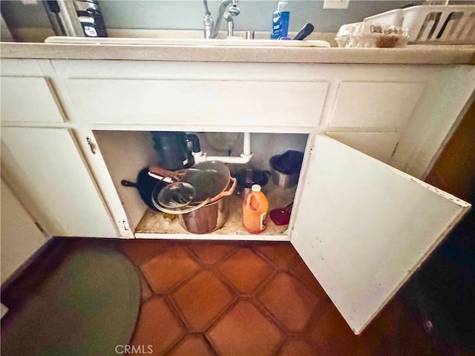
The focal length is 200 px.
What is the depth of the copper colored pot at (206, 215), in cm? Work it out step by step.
Edges: (180, 225), (229, 205)
True size ≈ 23.9 cm
Size in pixels = √((229 - 180)² + (225 - 205)²) = 53 px
Distance = focal length × true size / size in pixels = 200 × 23.9 / 53 = 90.2 cm
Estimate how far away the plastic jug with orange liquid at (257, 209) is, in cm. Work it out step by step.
Edges: (255, 184), (255, 233)
True size ≈ 22.3 cm
Size in pixels = 233 - 184 = 49 px
Distance = focal length × true size / size in pixels = 200 × 22.3 / 49 = 91.0 cm
